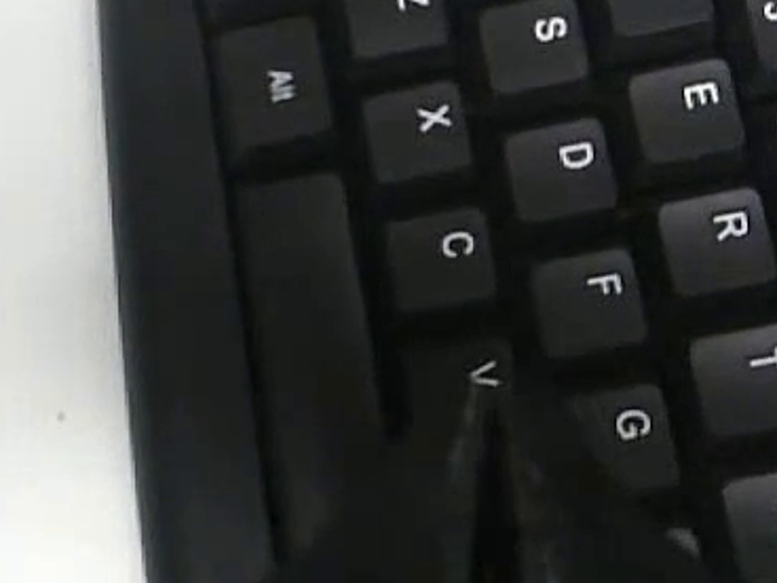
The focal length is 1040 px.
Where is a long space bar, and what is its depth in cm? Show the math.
Location: (302, 288)
Endpoints: (256, 371), (371, 354)
Span in pixels = √((371 − 256)² + (371 − 354)²) = 116 px
True span ≈ 1.7 cm
Depth = focal length × true span ÷ span in pixels = 1040 × 1.7 ÷ 116 = 15.2 cm
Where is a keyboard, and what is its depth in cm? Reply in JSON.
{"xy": [664, 79], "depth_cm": 14.8}
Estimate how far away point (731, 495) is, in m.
0.136
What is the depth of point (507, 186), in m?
0.147
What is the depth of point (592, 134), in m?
0.147
